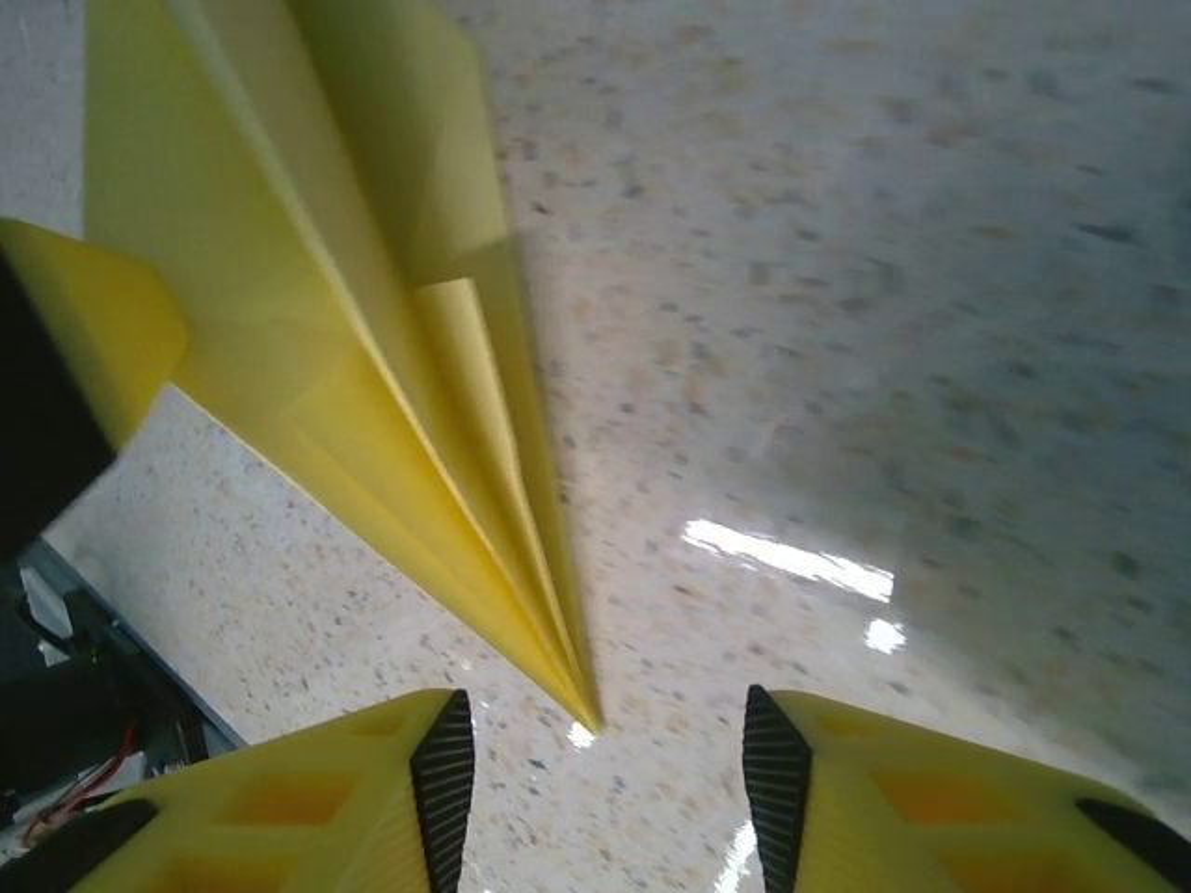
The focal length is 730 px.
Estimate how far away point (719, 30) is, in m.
0.10
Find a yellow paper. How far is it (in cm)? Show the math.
Position in the image: (263, 376)
Edges: (223, 421), (422, 328)
Size in the image = sqrt((422 - 223)^2 + (421 - 328)^2) = 220 px
Real size ≈ 4.3 cm
Distance from the camera = focal length * real size / size in the image = 730 * 4.3 / 220 = 14.3 cm
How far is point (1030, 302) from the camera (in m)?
0.08
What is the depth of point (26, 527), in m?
0.10
